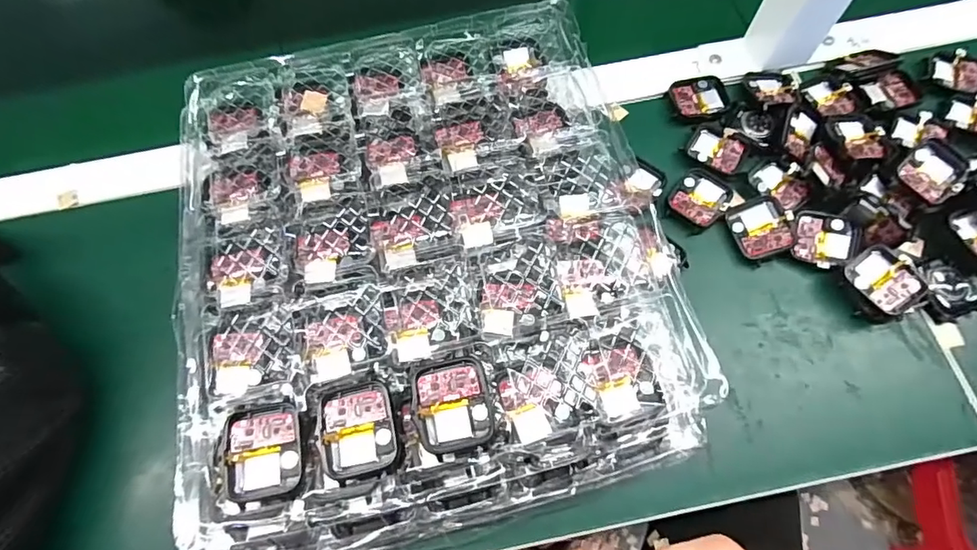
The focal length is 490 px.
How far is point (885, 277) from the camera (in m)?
0.318
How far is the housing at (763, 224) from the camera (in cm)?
34.8
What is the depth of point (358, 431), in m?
0.241
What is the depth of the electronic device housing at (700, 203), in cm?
35.9
